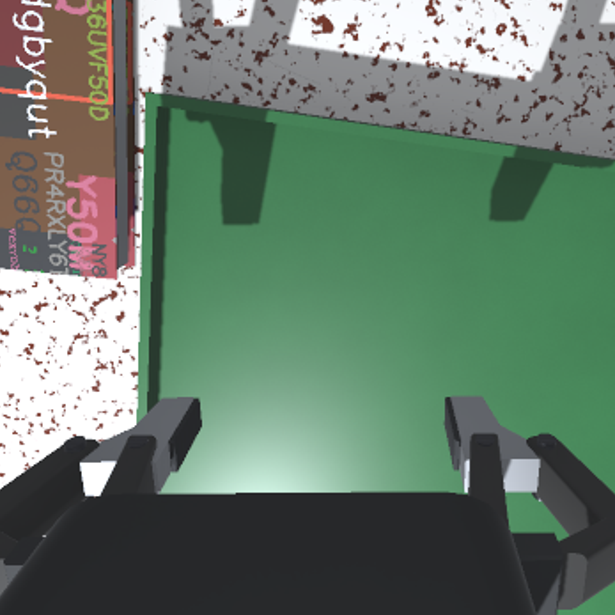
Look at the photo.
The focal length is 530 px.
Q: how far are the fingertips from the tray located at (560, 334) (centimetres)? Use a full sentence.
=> The straight-line distance between the gripper tips and the tray located at (560, 334) is 8.9 cm.
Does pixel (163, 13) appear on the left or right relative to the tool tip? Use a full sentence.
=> Relative to the gripper, pixel (163, 13) is on the left.
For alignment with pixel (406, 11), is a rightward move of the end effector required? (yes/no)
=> yes
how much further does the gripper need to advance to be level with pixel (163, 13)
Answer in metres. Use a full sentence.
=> The approach-axis offset between the TCP and pixel (163, 13) is 0.039 m.
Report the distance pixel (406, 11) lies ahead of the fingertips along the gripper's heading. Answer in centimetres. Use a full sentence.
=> The along-axis distance from the fingertips to pixel (406, 11) works out to 3.9 cm.
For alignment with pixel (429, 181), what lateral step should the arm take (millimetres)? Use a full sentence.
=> The sideways correction needed to align the end effector with pixel (429, 181) is 33 mm to the right.
